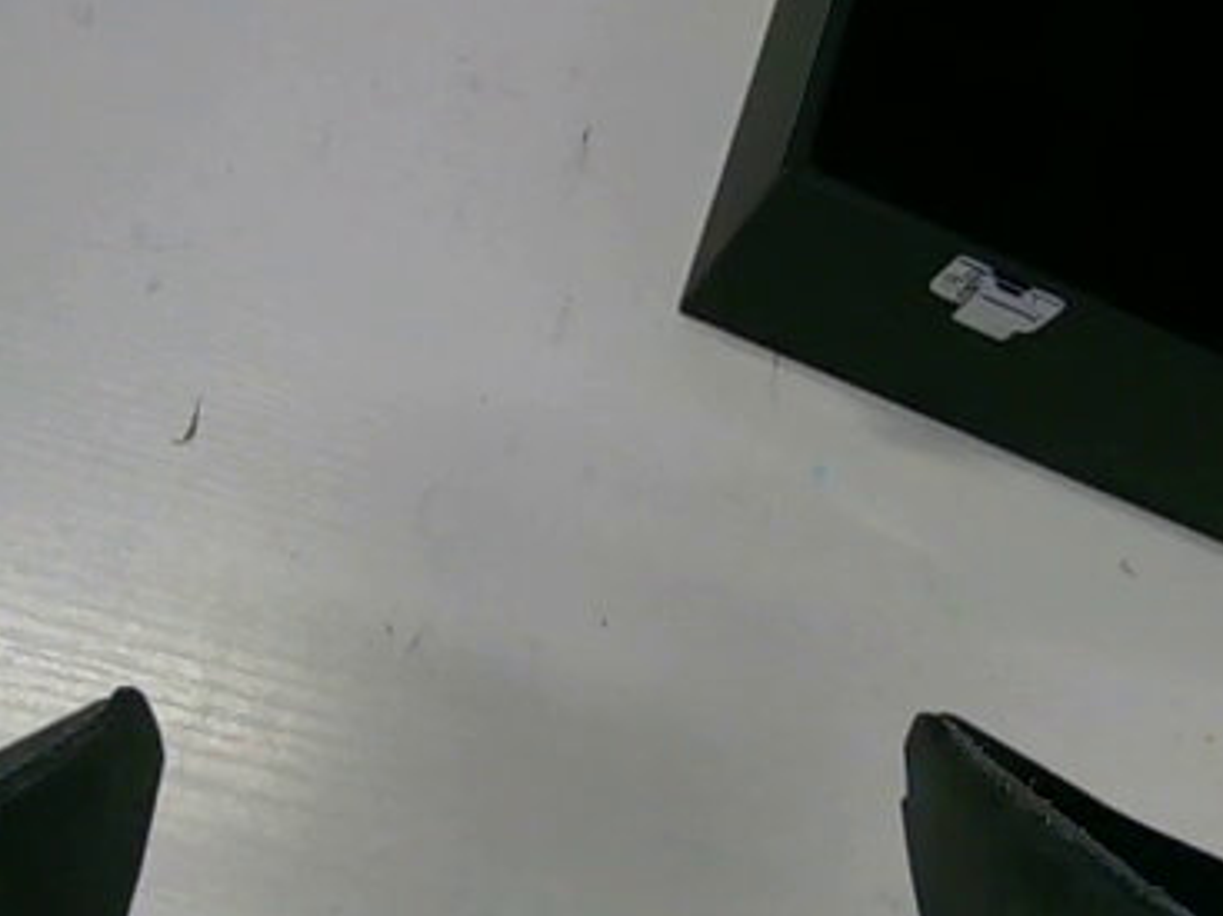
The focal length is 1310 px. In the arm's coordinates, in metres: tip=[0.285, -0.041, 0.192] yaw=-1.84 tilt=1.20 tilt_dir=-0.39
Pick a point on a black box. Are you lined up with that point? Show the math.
Black box: pixel (1194, 141)
Going straight down, the gripper lands at: (340, 863)
Error right in the image ≈ 0.234 m
Error up in the image ≈ 0.216 m
Image right, in the arm's axes = (cos(yaw), sin(yaw)) = (cos(-1.84), sin(-1.84)) = (-0.266, -0.964)
Image up, in the arm's axes = (-sin(yaw), cos(yaw)) = (0.964, -0.266)
Move = error right × image right + error up × image up = 0.234 × (-0.266, -0.964) + 0.216 × (0.964, -0.266) = (0.146, -0.283) m
Goal = tip + move = (0.285, -0.041) + (0.146, -0.283) = (0.431, -0.324) m
Distance to move = √(0.146² + (-0.283)²) = 0.318 m
Lined up (within 0.02 m)? 0.318 ≥ 0.02, so no
